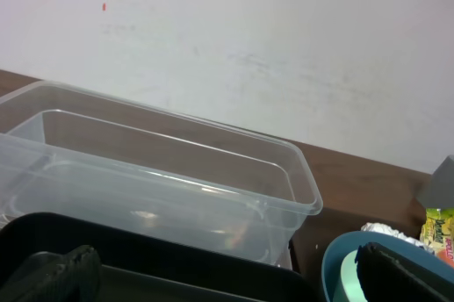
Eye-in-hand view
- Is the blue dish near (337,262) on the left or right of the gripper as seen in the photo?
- Right
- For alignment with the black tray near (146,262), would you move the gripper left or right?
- Left
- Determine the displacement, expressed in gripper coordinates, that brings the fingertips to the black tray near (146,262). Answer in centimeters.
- 7.4 cm to the left / 12.9 cm down / 12.1 cm forward
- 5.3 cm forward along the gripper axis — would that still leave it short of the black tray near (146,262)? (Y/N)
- Y
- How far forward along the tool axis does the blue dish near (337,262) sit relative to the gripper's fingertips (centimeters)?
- ~14.0 cm
